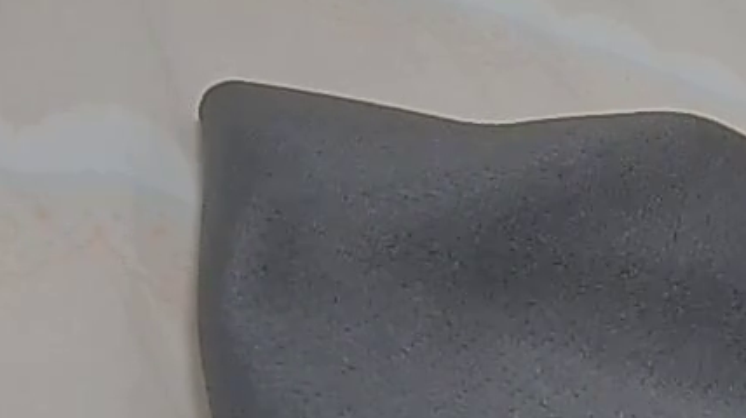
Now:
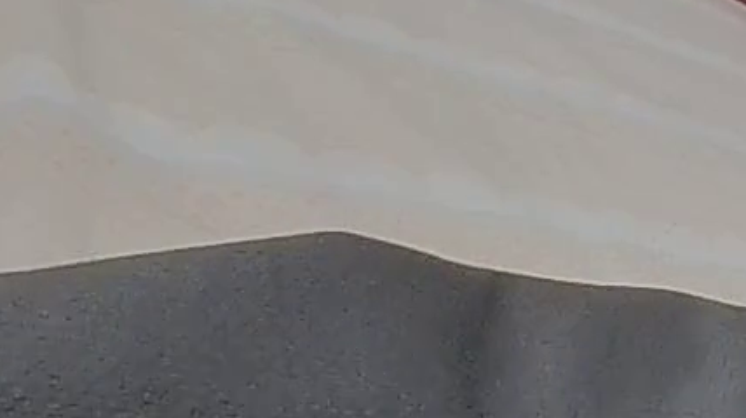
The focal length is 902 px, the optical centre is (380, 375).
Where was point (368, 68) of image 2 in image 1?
out of view
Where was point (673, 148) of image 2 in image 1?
out of view
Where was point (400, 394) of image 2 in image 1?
out of view
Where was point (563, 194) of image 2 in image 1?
out of view
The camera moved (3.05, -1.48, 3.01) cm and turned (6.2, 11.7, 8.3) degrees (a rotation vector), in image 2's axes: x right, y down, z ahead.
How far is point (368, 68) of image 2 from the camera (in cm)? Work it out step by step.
In image 1: out of view, so can't triangulate
Depth ≈ 24.3 cm
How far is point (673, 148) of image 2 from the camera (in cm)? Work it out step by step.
In image 1: out of view, so can't triangulate
Depth ≈ 30.9 cm
